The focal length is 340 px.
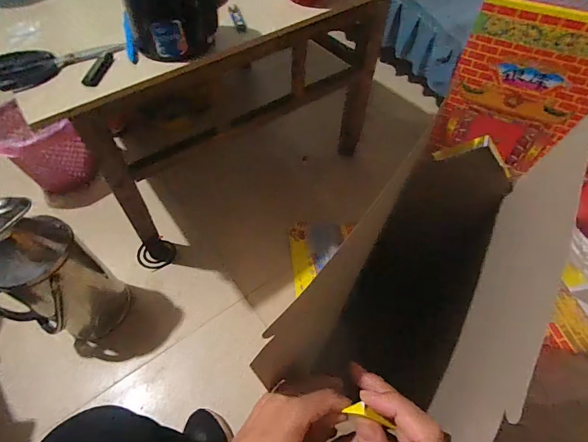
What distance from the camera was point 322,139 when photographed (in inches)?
43.89

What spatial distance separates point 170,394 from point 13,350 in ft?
1.301

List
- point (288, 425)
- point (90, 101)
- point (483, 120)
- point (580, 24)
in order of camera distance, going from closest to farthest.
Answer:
1. point (288, 425)
2. point (90, 101)
3. point (580, 24)
4. point (483, 120)

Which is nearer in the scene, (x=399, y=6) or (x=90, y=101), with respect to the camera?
(x=90, y=101)

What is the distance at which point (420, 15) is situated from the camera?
1.140 metres

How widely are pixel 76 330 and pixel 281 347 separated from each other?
0.784 meters

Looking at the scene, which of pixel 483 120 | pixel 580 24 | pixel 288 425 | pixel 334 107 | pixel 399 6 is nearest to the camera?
pixel 288 425

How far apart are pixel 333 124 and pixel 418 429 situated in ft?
3.166

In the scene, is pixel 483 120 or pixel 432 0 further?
pixel 432 0

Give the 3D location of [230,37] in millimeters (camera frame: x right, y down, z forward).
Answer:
(-112, -324, 598)

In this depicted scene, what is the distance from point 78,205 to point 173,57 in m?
0.737

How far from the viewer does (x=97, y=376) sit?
0.784 metres

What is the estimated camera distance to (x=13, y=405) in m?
0.735

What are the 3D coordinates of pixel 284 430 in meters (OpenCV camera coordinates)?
(-0.007, 0.138, 0.231)

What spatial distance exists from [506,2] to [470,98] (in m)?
0.233

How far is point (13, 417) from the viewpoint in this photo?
726 mm

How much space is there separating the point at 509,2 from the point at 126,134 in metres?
1.121

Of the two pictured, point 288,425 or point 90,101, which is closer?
point 288,425

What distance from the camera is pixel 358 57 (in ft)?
2.930

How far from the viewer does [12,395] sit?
2.462ft

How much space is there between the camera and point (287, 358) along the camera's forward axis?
0.268 metres

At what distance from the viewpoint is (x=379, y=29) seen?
2.730 ft

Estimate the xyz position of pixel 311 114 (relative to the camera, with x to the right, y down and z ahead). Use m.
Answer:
(0.056, -0.333, 1.071)
